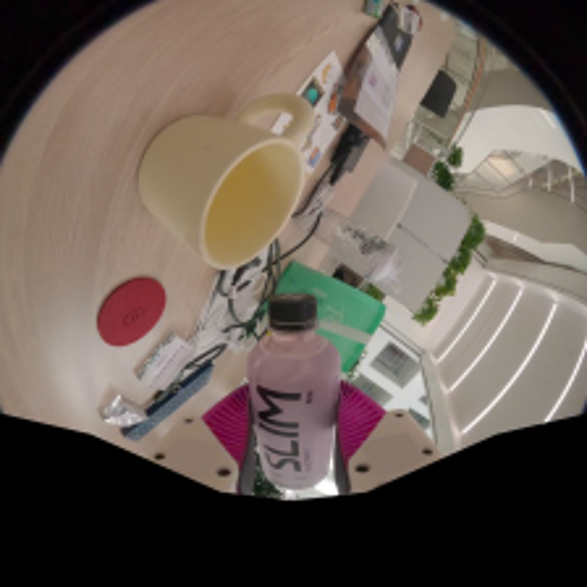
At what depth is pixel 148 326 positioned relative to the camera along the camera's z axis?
225 millimetres

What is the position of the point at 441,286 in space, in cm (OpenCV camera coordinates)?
(188.8, -6.8, 251.3)

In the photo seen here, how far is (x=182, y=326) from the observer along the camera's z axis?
29.7 cm

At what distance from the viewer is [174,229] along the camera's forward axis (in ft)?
0.387

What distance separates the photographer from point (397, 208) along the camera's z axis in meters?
0.810

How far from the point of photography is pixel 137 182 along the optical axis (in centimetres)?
11.8

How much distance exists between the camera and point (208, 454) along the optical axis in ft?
0.226

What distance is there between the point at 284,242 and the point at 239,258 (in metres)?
0.281

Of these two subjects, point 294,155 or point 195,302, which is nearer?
point 294,155

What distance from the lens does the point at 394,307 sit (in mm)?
6691

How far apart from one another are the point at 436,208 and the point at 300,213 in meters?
2.687

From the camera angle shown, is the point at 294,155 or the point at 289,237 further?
the point at 289,237

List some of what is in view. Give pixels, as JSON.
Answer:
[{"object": "clear plastic water bottle", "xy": [289, 407]}, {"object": "pale yellow cup", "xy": [226, 179]}, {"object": "light tabletop", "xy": [106, 184]}]

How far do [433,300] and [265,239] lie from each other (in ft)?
9.976

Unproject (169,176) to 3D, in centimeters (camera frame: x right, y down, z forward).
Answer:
(-7.1, -6.5, 10.2)

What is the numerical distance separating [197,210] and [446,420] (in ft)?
18.658

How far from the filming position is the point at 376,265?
1.421 ft

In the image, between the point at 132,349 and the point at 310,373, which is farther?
the point at 132,349
